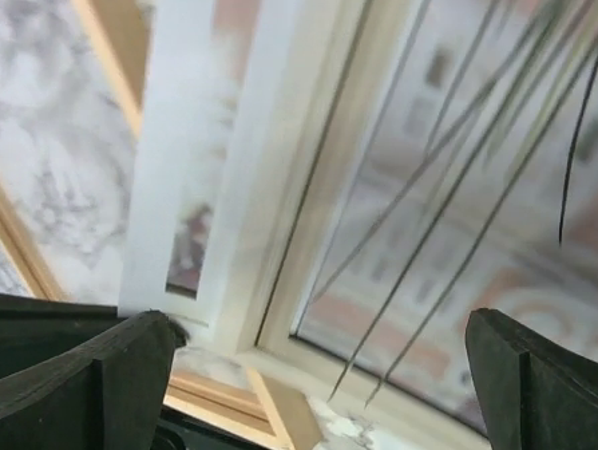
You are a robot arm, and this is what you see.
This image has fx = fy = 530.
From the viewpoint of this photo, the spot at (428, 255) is 6.9 inches away.
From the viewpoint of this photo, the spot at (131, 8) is 9.2 inches away.
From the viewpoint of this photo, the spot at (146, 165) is 7.2 inches away.
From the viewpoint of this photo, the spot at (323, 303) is 7.8 inches away.
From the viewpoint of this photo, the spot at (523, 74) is 5.3 inches away.
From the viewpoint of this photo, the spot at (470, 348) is 5.7 inches away.
